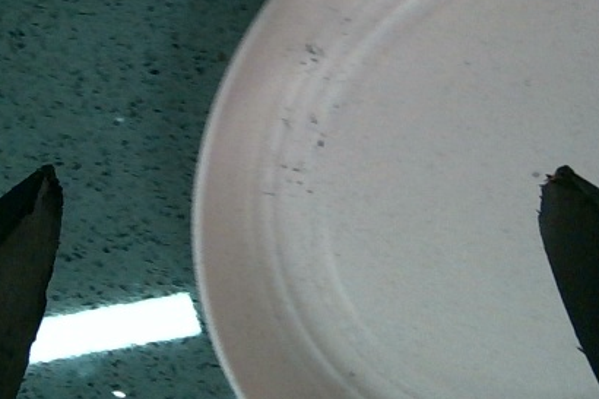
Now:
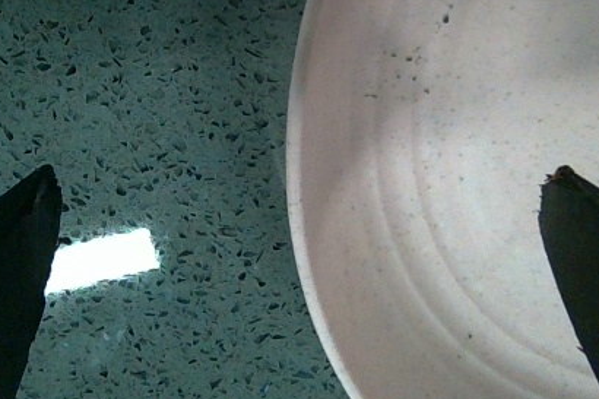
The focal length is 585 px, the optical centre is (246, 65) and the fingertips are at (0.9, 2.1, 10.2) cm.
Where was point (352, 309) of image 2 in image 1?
[252, 343]
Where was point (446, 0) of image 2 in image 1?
[319, 131]
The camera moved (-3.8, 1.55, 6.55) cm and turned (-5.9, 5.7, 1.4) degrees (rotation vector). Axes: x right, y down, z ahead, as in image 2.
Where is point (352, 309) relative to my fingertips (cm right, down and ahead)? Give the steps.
In image 1: (252, 343)
Lens distortion: small
Corrected for the turn = (252, 343) rotated by (5.9, -5.7, -1.4) degrees = (200, 274)
Parallax in x = 200 - 352 = -152 px
Pixels from centre = 200 - 246 = -46 px
Depth = (focal length * move right - pixels from centre * move ahead) / parallax = (585 * (-3.8) - (-46) * 6.55) / (-152) = (-2223 - (-301.3)) / (-152) = -1921.7 / (-152) = 12.6 cm
Right of the camera = (x - centre x) * depth / focal length = (352 - 246) * 12.6 / 585 = 2.3 cm
Down from the camera = (y - centre y) * depth / focal length = (309 - 65) * 12.6 / 585 = 5.3 cm
Offset = (right, down, depth) - fingertips = (2.3, 5.3, 12.6) - (0.9, 2.1, 10.2) = (1.4, 3.2, 2.4) cm
Between the fingers? no
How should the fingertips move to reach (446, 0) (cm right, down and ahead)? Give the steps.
In image 1: (319, 131)
Lens distortion: small
Corrected for the turn = (319, 131) rotated by (5.9, -5.7, -1.4) degrees = (261, 69)
Parallax in x = 261 - 446 = -185 px
Pixels from centre = 261 - 246 = 15 px
Depth = (focal length * move right - pixels from centre * move ahead) / parallax = (585 * (-3.8) - 15 * 6.55) / (-185) = (-2223 - 98.25) / (-185) = -2321.25 / (-185) = 12.5 cm
Right of the camera = (x - centre x) * depth / focal length = (446 - 246) * 12.5 / 585 = 4.3 cm
Down from the camera = (y - centre y) * depth / focal length = (0 - 65) * 12.5 / 585 = -1.4 cm
Offset = (right, down, depth) - fingertips = (4.3, -1.4, 12.5) - (0.9, 2.1, 10.2) = (3.4, -3.5, 2.3) cm
Between the fingers? no
